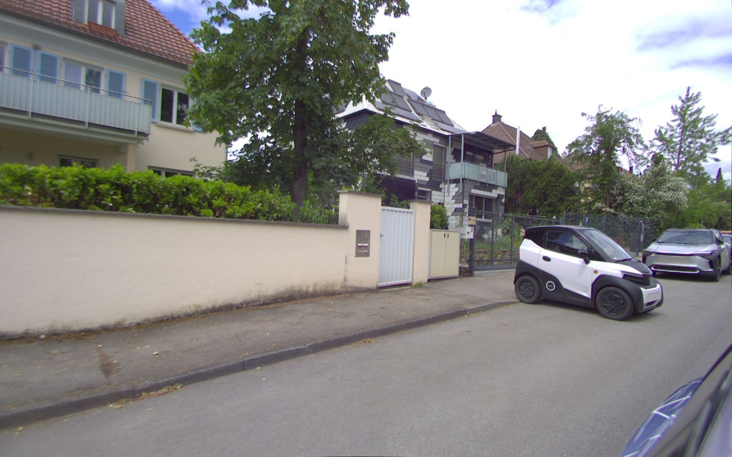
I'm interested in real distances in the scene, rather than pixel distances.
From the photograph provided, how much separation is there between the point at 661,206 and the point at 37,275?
26.6 m

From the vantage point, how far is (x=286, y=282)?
6485 millimetres

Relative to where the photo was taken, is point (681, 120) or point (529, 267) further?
point (681, 120)

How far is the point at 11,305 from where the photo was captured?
13.9 feet

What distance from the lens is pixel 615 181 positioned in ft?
77.2

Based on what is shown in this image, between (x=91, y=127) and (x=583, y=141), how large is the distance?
81.8ft

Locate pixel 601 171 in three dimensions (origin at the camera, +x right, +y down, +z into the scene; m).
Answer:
(14.69, -3.10, 23.13)

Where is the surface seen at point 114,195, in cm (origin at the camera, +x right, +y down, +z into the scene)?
(-342, -38, 525)

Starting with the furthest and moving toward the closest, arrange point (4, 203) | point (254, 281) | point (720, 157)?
point (720, 157), point (254, 281), point (4, 203)

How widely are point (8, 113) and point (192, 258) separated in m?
7.98

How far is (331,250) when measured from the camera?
7.08m

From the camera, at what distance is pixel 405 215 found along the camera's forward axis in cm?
850

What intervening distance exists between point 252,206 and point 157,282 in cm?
185

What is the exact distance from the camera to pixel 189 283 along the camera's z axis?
548 cm

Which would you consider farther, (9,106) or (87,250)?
(9,106)

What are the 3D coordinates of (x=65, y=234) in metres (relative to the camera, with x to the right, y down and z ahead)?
(-3.55, 0.11, 4.55)

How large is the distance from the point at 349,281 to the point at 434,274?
259 cm

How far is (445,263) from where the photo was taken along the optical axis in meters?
9.26

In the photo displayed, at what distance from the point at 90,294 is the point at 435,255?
22.0 feet

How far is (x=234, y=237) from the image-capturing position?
232 inches

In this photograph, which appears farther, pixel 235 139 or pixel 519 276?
pixel 519 276

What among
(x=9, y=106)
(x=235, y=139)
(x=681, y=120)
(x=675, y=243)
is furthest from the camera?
(x=681, y=120)

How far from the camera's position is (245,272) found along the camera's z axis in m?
6.02
